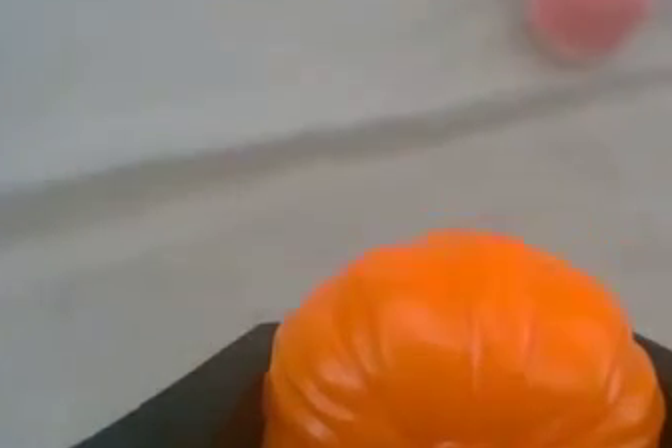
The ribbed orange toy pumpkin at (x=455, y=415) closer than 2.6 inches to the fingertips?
Yes
